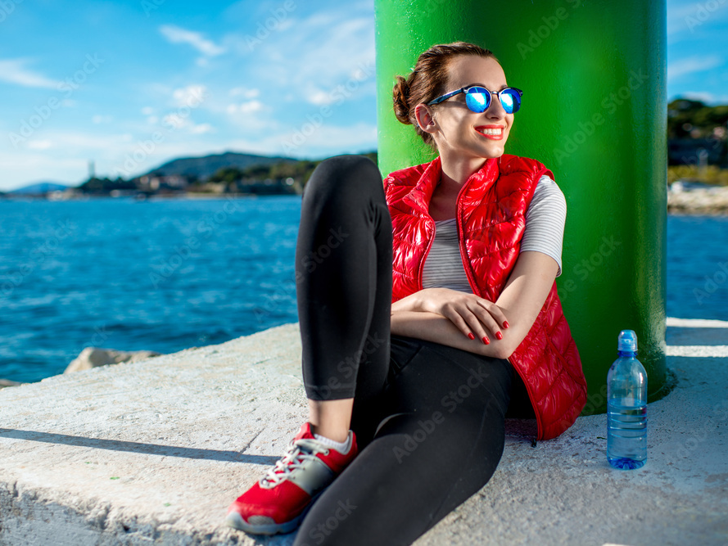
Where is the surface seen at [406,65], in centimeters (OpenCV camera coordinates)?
(22, -107, 314)

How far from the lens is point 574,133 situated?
9.28ft

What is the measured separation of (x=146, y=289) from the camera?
25.1 meters

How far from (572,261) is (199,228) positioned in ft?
223

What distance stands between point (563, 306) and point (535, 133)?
0.84 m

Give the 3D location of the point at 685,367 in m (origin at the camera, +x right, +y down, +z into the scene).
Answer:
(1.92, 0.57, 3.59)

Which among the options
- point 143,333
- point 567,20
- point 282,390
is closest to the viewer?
point 567,20

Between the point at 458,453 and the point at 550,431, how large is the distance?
724 millimetres

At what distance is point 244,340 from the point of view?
476 cm

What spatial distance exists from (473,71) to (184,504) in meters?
1.96

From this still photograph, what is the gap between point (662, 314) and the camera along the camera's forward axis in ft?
10.5

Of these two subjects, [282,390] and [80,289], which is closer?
[282,390]

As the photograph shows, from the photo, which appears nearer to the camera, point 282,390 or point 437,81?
point 437,81

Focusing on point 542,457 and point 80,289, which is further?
point 80,289

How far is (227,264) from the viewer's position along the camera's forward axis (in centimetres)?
3325

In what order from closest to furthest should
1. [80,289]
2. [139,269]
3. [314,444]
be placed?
[314,444] < [80,289] < [139,269]

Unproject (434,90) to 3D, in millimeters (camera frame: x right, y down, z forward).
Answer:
(301, -781, 2590)

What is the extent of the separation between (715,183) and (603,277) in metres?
75.2

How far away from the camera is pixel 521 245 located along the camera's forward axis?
2.31 metres

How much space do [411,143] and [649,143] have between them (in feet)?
3.89

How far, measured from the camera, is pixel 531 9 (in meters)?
2.78

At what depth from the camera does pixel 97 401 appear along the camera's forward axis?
3.24 metres

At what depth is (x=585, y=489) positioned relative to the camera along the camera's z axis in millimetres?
2056
